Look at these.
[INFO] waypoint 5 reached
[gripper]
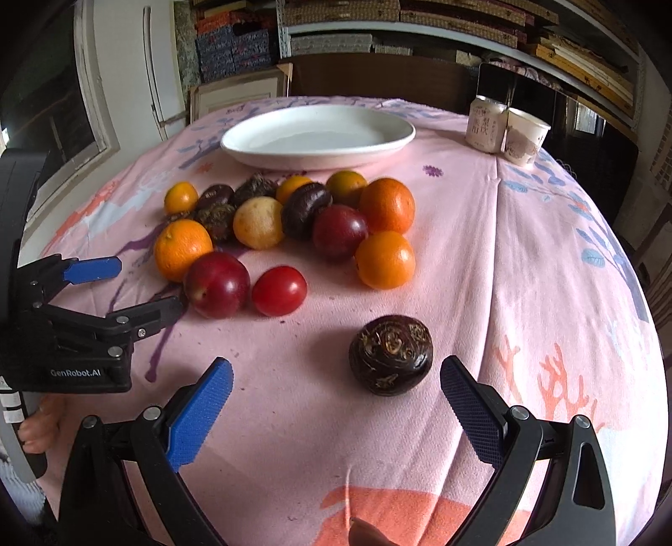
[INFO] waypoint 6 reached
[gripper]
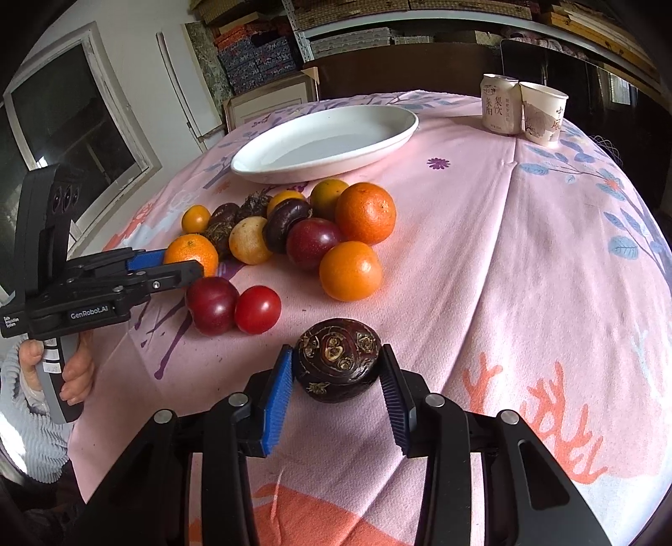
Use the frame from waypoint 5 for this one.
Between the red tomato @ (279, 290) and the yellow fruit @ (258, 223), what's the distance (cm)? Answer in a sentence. A string stretched from the red tomato @ (279, 290) to the yellow fruit @ (258, 223) would measure 6.2cm.
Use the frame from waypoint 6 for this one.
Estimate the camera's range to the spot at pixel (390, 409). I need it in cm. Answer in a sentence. The camera is separated from the spot at pixel (390, 409) by 8.8cm.
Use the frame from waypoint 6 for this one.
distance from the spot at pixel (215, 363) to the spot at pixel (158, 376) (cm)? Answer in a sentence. Measured point to point, the spot at pixel (215, 363) and the spot at pixel (158, 376) are 5.9cm apart.
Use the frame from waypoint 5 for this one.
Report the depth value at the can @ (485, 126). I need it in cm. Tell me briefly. The photo places the can @ (485, 126) at a depth of 29.3cm.
